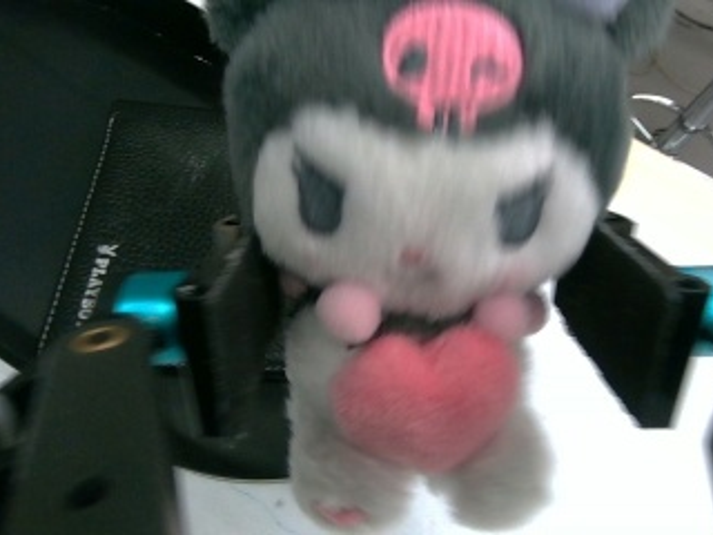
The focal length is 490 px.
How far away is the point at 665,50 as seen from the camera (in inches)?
54.22

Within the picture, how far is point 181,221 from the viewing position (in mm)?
199

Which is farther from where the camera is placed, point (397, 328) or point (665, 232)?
point (665, 232)

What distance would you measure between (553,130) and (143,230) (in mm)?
166

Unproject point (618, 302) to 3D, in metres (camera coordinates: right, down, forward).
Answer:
(0.047, 0.006, 0.084)

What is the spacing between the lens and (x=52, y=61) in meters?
0.23

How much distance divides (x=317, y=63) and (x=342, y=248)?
0.098 ft

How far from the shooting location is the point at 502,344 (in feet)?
0.28

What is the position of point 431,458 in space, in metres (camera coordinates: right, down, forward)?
(0.013, 0.032, 0.082)

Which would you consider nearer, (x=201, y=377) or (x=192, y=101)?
(x=201, y=377)

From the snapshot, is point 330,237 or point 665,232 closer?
point 330,237

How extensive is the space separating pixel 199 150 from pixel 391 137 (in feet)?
0.53

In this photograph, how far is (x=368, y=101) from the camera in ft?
0.25

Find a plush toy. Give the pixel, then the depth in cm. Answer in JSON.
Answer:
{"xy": [415, 244], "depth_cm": 7.9}

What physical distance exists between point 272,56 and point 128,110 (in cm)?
17.2

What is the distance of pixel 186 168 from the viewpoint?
0.21 metres

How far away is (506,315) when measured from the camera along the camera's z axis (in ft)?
0.28

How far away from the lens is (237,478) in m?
0.16
